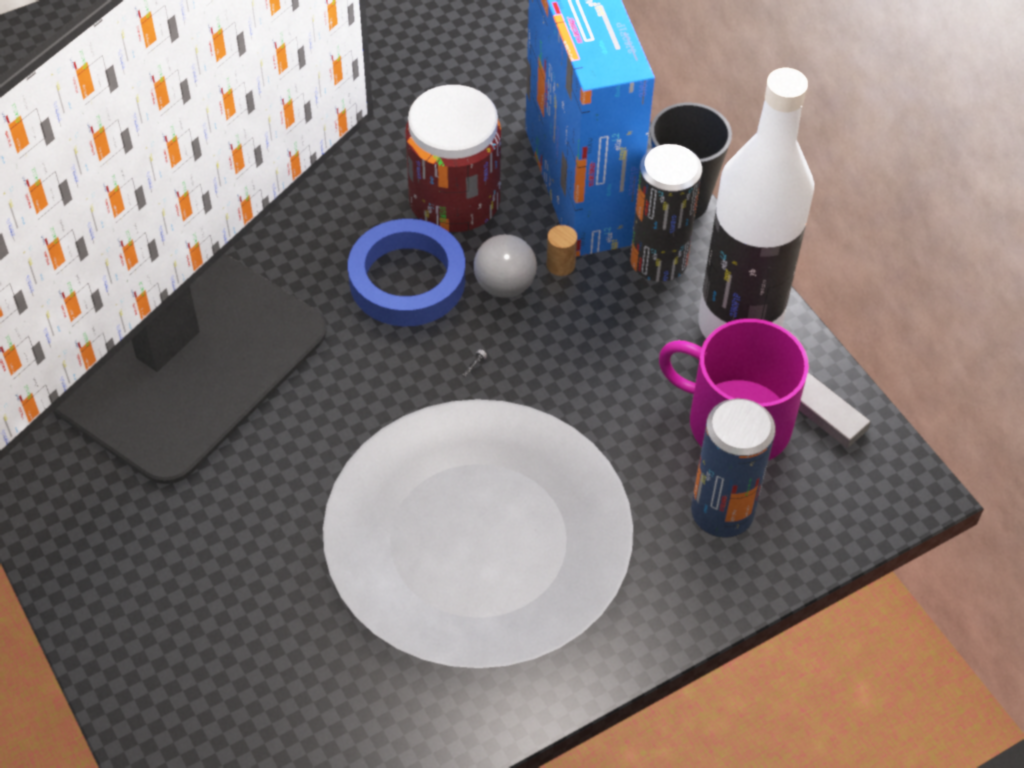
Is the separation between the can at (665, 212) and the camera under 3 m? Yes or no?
yes
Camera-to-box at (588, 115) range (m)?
It's 1.47 m away.
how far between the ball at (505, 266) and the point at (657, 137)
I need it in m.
Roughly 0.20 m in a straight line.
